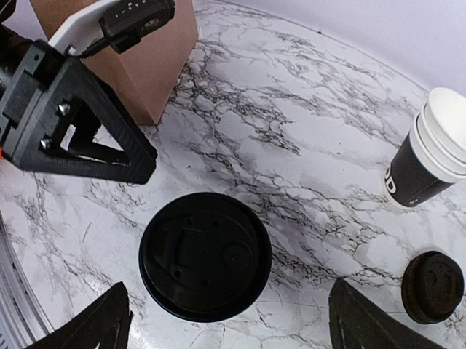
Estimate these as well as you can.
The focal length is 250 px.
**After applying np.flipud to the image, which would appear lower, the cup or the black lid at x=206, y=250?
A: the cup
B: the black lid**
A: the cup

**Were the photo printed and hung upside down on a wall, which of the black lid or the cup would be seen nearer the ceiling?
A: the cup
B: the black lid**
B: the black lid

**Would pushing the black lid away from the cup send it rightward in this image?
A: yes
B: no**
B: no

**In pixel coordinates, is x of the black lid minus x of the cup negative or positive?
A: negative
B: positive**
A: negative

